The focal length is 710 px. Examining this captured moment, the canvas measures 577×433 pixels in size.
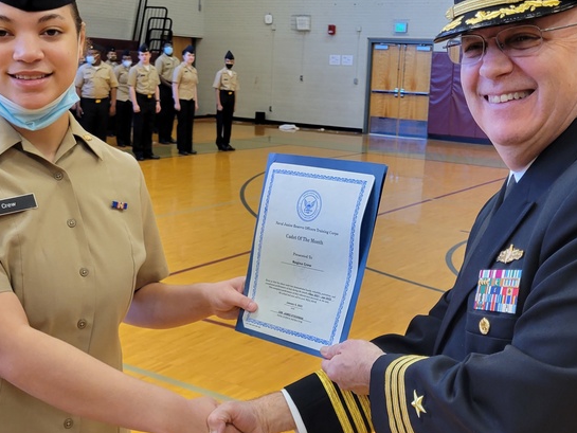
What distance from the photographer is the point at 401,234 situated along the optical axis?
7.14 metres

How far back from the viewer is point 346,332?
1.75 meters

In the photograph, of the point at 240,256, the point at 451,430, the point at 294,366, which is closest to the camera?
the point at 451,430

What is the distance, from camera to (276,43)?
18.8m

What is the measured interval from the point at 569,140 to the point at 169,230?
588cm

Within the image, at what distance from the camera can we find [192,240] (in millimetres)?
6556

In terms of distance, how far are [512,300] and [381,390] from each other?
0.97ft

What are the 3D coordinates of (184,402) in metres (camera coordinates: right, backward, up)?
(-0.22, -1.51, -0.39)

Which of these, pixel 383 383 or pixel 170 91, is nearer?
pixel 383 383

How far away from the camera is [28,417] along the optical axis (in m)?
1.43

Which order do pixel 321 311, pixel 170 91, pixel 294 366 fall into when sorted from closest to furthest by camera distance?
pixel 321 311
pixel 294 366
pixel 170 91

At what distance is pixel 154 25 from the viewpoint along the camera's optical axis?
18.1 m

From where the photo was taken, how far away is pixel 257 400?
1.64 meters

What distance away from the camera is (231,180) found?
10.0 m

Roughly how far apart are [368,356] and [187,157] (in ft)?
37.1

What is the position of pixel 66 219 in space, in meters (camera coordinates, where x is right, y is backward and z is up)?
(-0.45, -1.46, -0.01)

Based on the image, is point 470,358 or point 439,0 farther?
point 439,0

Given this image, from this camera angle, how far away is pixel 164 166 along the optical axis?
37.0 ft

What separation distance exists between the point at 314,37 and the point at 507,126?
17.4 metres

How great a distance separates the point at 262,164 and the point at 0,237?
10413mm

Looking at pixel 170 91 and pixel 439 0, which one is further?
pixel 439 0

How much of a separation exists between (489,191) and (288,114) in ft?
32.2

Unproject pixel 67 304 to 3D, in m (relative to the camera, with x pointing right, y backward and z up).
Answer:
(-0.44, -1.44, -0.18)
